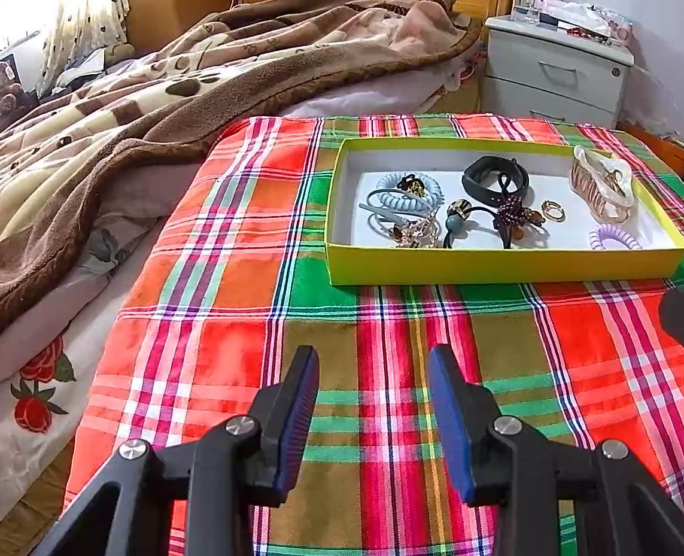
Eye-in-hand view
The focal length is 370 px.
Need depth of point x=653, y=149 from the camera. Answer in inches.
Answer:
31.8 in
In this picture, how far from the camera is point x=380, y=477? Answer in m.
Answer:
0.154 m
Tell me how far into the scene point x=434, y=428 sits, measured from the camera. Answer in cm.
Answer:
16.8 cm
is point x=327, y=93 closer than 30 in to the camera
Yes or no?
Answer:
yes
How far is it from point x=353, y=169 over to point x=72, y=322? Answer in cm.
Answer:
38.2 cm
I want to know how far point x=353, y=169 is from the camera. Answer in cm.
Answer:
33.1 cm
